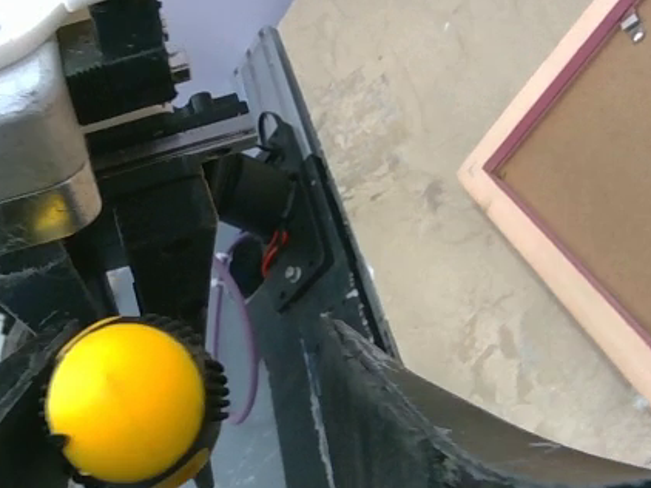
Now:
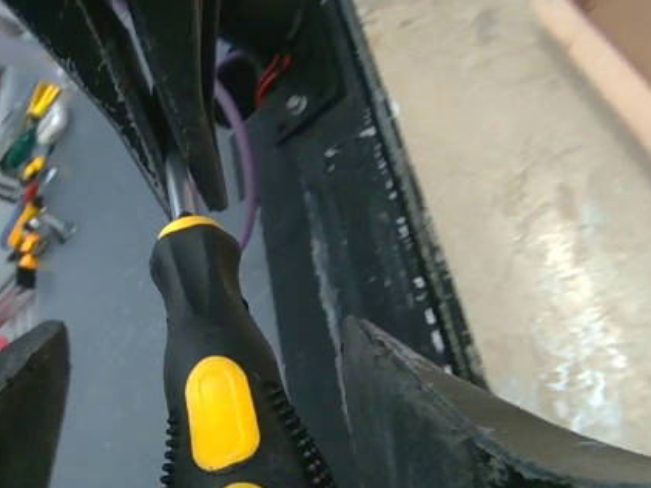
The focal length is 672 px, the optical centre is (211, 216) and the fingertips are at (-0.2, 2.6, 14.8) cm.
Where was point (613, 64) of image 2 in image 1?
[521, 220]
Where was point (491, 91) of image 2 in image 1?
[442, 250]
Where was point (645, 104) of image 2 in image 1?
[546, 252]
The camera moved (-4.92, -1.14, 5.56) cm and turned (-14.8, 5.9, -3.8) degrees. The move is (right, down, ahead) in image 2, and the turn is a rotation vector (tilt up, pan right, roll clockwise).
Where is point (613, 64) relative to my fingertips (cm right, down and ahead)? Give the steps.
In image 1: (521, 220)
Lens distortion: small
With the camera's turn undone = (521, 220) rotated by (14.8, -5.9, 3.8) degrees = (452, 65)
Shift in x = 452 - 613 = -161 px
Pixels from centre = 452 - 211 = 241 px
Depth = (focal length * move right - pixels from centre * move ahead) / shift = (672 * (-4.92) - 241 * 5.56) / (-161) = (-3306.24 - 1339.96) / (-161) = -4646.2 / (-161) = 28.9 cm
Right of the camera ≈ 17.5 cm
Down from the camera ≈ -6.6 cm
From the fingertips = (right, down, depth) - fingertips = (17.5, -6.6, 28.9) - (-0.2, 2.6, 14.8) = (17.7, -9.2, 14.1) cm
Between the fingers? no
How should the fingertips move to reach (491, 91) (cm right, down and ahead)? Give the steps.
In image 1: (442, 250)
Lens distortion: small
With the camera's turn undone = (442, 250) rotated by (14.8, -5.9, 3.8) degrees = (373, 89)
Shift in x = 373 - 491 = -118 px
Pixels from centre = 373 - 211 = 162 px
Depth = (focal length * move right - pixels from centre * move ahead) / shift = (672 * (-4.92) - 162 * 5.56) / (-118) = (-3306.24 - 900.72) / (-118) = -4206.96 / (-118) = 35.7 cm
Right of the camera = (x - centre x) * depth / focal length = (491 - 211) * 35.7 / 672 = 14.9 cm
Down from the camera = (y - centre y) * depth / focal length = (91 - 216) * 35.7 / 672 = -6.6 cm
From the fingertips = (right, down, depth) - fingertips = (14.9, -6.6, 35.7) - (-0.2, 2.6, 14.8) = (15.1, -9.2, 20.9) cm
Between the fingers? no
